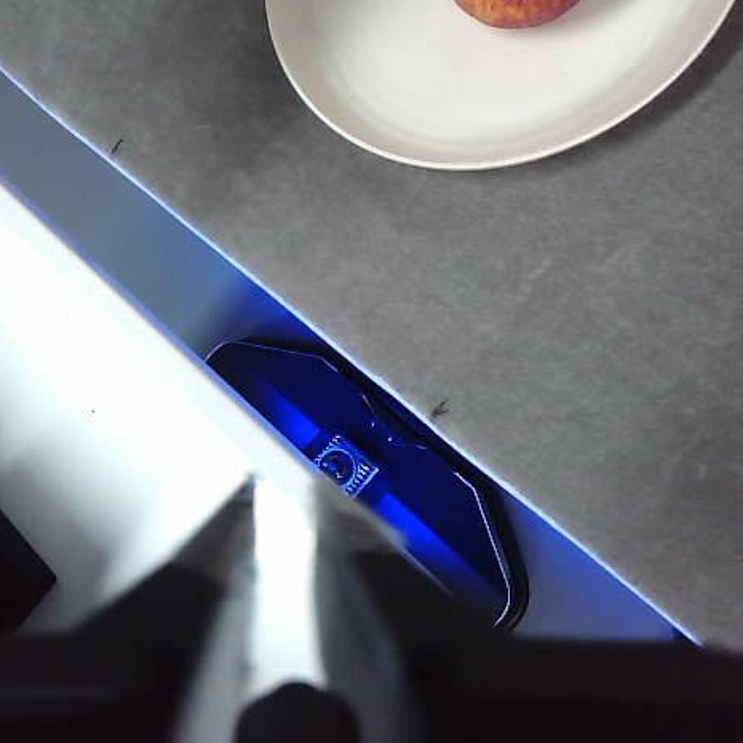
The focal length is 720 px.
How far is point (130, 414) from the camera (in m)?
0.359
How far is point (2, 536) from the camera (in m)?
0.374
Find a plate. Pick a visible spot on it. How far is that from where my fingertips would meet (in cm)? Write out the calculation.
Where the fingertips would meet: at (285, 496), depth ≈ 13.4 cm
Plate: at (464, 88), depth ≈ 32.5 cm
Ahead = object depth − fingertip depth = 32.5 − 13.4 = 19.1 cm
Right of the fingertips ≈ 8.0 cm
Down from the fingertips ≈ -14.7 cm
Distance = √(ahead² + right² + down²) = √(19.1² + 8.0² + (-14.7)²) = 25.4 cm
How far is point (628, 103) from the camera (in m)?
0.290
